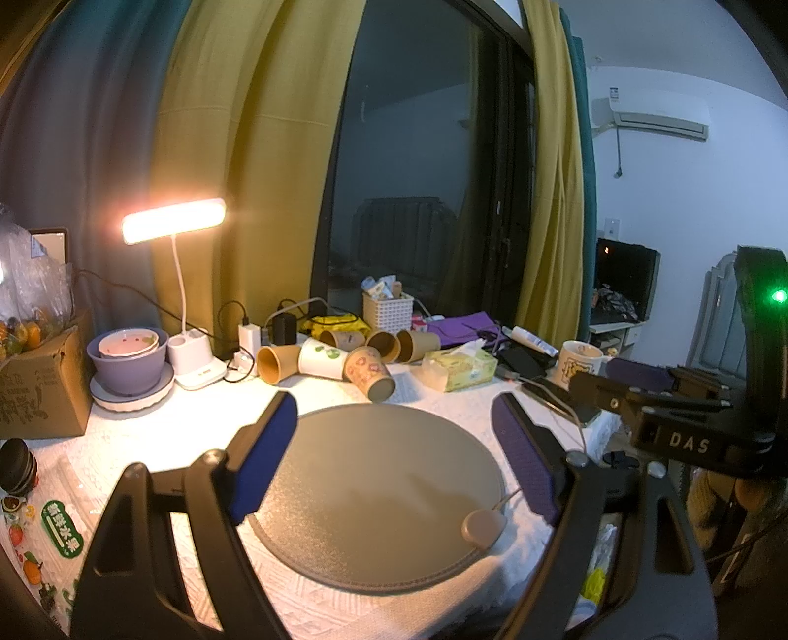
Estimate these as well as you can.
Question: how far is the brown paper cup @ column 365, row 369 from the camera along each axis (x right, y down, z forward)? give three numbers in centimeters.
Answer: -4.3, 8.4, 48.8

